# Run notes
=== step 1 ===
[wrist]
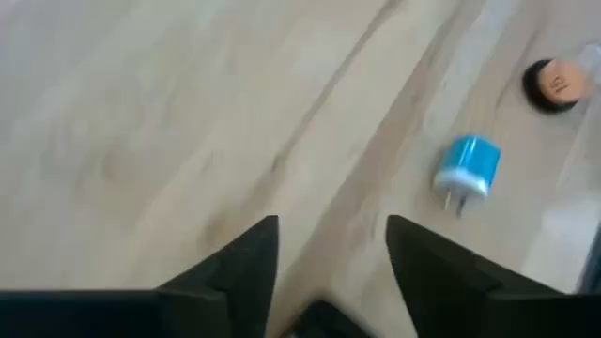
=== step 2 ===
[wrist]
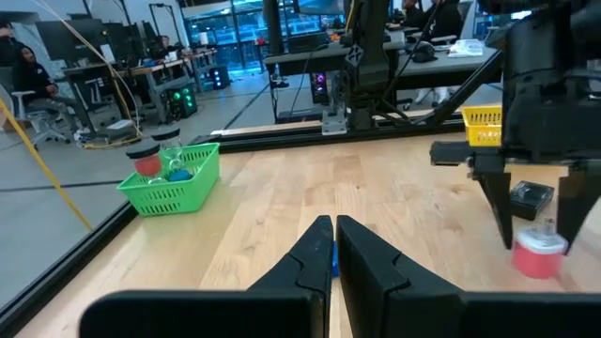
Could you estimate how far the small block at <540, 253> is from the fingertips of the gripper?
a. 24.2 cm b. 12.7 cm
a
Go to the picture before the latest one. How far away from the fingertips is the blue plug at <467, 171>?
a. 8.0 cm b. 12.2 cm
b
